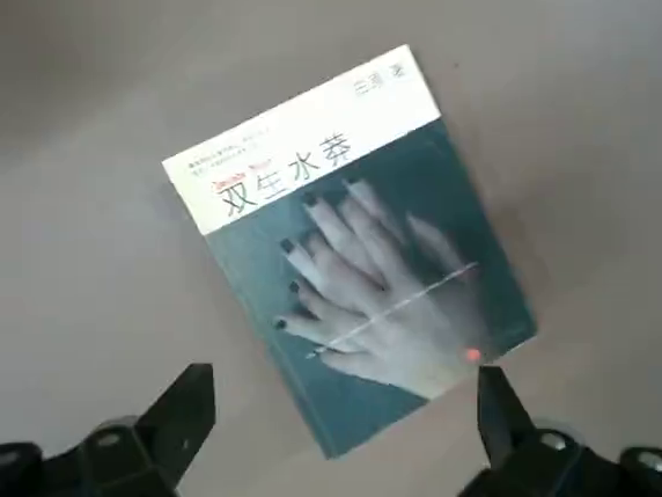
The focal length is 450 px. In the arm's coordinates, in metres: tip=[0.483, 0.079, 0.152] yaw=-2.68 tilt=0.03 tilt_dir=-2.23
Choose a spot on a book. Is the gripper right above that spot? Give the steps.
Book: at (338, 213)
Where the gripper would land: (356, 283)
Gap right in the image ≈ -0.011 m
Gap up in the image ≈ 0.045 m
Image right, in the arm's axes = (cos(yaw), sin(yaw)) = (cos(-2.68), sin(-2.68)) = (-0.895, -0.445)
Image up, in the arm's axes = (-sin(yaw), cos(yaw)) = (0.445, -0.895)
Move = gap right × image right + gap up × image up = -0.011 × (-0.895, -0.445) + 0.045 × (0.445, -0.895) = (0.030, -0.035) m
Goal = tip + move = (0.483, 0.079) + (0.030, -0.035) = (0.513, 0.044) m
Distance to move = √(0.030² + (-0.035)²) = 0.046 m
Lined up (within 0.02 m)? 0.046 ≥ 0.02, so no
